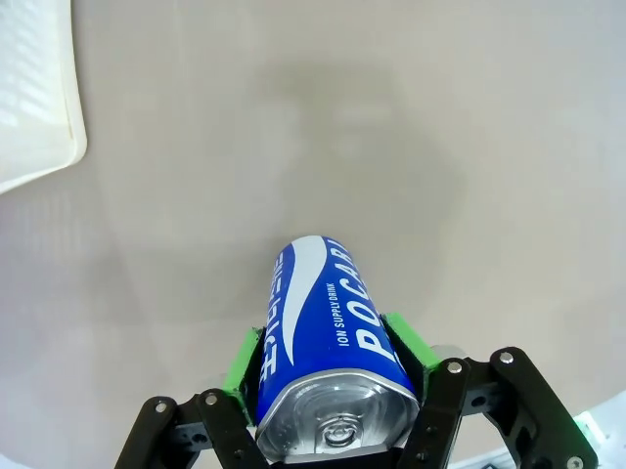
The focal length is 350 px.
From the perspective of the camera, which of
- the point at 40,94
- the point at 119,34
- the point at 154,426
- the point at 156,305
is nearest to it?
the point at 154,426

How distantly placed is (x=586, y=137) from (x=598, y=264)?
0.369 ft

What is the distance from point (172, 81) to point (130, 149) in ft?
0.16

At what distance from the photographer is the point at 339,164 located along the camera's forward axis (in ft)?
0.67

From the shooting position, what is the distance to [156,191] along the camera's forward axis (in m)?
0.20

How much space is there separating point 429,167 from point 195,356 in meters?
0.21

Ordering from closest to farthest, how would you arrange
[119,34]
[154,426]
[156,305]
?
[154,426], [119,34], [156,305]

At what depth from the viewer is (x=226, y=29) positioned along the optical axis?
6.92 inches

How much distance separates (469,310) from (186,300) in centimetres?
20.2

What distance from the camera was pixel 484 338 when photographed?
0.823 feet

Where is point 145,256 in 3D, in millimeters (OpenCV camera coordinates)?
(-112, 11, 218)

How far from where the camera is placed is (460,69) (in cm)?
18.8

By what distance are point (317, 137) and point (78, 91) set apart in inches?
6.29

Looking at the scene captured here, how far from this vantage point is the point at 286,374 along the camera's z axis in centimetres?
10.4

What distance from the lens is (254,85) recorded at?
0.616 feet

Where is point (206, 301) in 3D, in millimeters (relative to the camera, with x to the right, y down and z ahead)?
(-72, 41, 230)

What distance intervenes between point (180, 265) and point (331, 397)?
0.16 m

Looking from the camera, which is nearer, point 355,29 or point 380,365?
point 380,365

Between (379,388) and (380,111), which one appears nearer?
(379,388)

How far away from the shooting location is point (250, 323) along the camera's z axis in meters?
0.24

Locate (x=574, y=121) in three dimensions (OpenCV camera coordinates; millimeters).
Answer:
(190, -86, 198)

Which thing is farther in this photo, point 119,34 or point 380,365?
point 119,34

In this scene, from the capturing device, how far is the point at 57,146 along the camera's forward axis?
0.16 m
